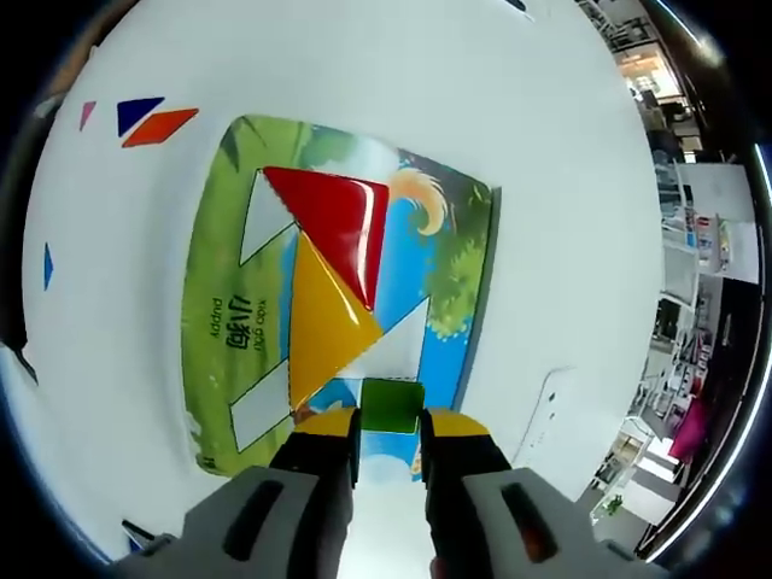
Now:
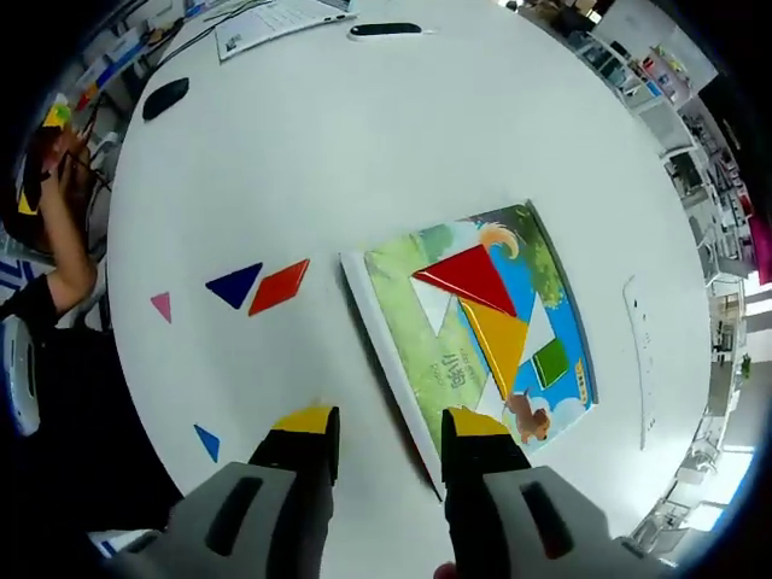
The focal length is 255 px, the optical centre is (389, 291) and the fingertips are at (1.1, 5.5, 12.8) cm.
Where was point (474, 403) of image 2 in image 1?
[249, 384]
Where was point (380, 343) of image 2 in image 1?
[176, 231]
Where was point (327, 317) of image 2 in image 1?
[166, 180]
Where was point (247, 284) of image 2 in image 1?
[140, 114]
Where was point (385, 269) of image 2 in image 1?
[240, 147]
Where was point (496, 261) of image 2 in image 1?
[392, 220]
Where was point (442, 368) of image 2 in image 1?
[225, 310]
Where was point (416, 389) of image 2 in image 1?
[185, 316]
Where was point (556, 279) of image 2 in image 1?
[470, 303]
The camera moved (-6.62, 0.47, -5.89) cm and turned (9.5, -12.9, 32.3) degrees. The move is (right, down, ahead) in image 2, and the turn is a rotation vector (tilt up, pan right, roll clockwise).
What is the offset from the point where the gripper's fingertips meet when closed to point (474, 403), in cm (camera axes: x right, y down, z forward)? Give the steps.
Same point in image 1: (249, 384)
Lens distortion: too large to triangulate
Estimated depth ≈ 16.0 cm
Right of the camera ≈ 6.0 cm
Down from the camera ≈ 7.9 cm
From the fingertips = (right, down, depth) - fingertips = (6.0, 7.9, 16.0) - (1.1, 5.5, 12.8) = (4.9, 2.4, 3.2) cm
Would closing now pinch that exact spot? no
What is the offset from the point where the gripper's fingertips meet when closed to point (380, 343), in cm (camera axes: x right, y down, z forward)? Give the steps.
Same point in image 1: (176, 231)
Lens distortion: too large to triangulate
Estimated depth ≈ 16.1 cm
Right of the camera = (x - centre x) * depth / focal length = (380 - 389) * 16.1 / 255 = -0.6 cm
Down from the camera = (y - centre y) * depth / focal length = (343 - 291) * 16.1 / 255 = 3.3 cm
From the fingertips = (right, down, depth) - fingertips = (-0.6, 3.3, 16.1) - (1.1, 5.5, 12.8) = (-1.7, -2.2, 3.3) cm
Would closing now pinch that exact spot? no
